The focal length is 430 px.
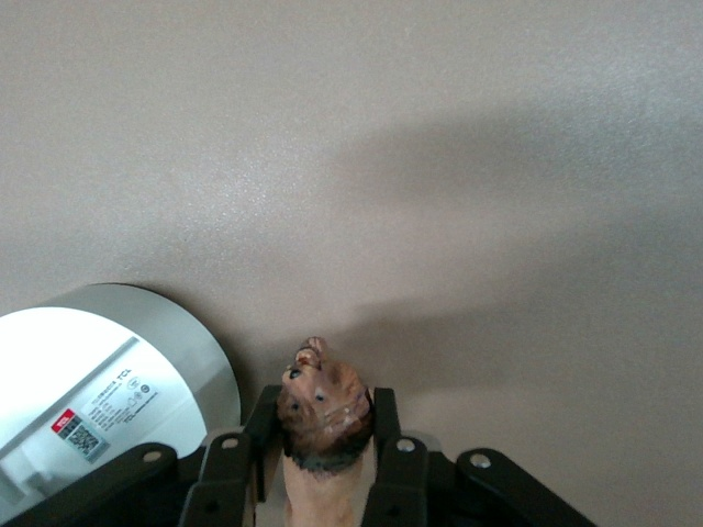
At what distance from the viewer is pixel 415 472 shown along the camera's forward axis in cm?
10.5

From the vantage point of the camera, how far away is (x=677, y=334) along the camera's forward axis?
18.1 cm

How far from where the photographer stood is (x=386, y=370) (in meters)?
0.195

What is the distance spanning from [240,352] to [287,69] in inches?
4.97

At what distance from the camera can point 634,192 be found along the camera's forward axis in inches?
6.73

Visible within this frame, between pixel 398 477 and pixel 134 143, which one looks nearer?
pixel 398 477

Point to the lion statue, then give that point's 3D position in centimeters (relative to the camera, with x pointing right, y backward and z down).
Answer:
[324, 417], at (-0.9, -12.8, 4.5)

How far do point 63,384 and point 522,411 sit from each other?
199mm

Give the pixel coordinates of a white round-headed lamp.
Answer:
(104,406)

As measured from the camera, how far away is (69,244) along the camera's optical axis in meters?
0.195

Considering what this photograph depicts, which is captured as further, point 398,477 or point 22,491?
point 22,491

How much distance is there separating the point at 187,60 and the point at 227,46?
18 millimetres

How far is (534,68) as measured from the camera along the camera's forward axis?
165 millimetres

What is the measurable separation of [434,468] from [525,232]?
0.347 feet

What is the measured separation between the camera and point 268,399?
149mm

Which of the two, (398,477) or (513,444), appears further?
(513,444)

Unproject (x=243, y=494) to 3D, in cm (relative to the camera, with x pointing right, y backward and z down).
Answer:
(-2.4, -9.0, 4.8)

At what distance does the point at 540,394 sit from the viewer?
19.2 centimetres

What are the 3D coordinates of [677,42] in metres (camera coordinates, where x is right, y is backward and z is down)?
(0.121, -0.159, -0.085)
